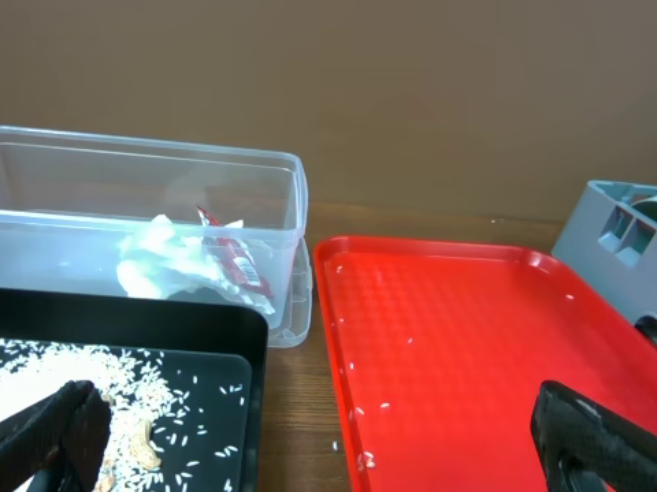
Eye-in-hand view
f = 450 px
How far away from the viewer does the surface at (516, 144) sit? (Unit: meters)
0.613
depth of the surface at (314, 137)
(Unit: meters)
0.583
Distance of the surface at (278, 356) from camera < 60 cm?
yep
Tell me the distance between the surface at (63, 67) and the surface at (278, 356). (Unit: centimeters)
44.0
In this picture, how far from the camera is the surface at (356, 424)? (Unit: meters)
0.300
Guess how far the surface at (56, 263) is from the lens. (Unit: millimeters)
314
